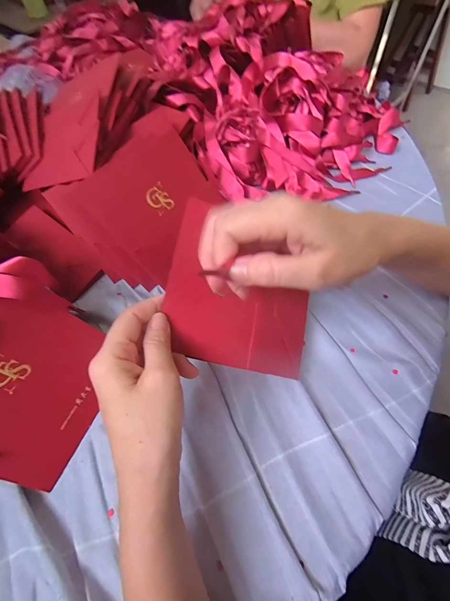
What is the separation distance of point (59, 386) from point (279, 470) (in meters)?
0.218

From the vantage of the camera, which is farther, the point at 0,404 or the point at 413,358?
the point at 413,358

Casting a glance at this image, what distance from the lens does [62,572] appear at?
0.686 feet

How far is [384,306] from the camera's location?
30.9 centimetres

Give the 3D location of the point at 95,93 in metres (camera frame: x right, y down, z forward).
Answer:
(-0.162, -0.258, 0.345)

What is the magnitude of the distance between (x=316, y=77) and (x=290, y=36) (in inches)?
7.95

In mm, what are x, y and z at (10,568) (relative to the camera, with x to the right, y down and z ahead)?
(-170, 212, 218)

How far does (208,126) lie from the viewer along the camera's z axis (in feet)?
1.350

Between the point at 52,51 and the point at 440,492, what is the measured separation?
1040 millimetres

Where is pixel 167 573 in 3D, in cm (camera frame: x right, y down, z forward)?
(-3.1, 15.0, 15.1)

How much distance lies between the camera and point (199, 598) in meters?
0.168

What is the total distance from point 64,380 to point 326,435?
0.820 feet

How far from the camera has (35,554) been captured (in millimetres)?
217

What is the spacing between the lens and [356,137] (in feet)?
1.366

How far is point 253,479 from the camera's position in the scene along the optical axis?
23.4 centimetres

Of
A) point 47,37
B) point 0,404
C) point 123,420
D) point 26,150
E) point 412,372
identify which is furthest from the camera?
point 47,37

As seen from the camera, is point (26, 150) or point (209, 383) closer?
point (209, 383)

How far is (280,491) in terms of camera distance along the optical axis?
0.236 m

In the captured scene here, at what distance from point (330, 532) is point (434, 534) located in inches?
2.90

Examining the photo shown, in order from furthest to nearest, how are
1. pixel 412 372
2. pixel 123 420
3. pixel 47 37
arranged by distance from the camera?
pixel 47 37 > pixel 412 372 > pixel 123 420

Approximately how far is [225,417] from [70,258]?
276 millimetres

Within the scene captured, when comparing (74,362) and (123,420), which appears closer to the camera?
(123,420)

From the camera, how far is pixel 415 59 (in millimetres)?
1904
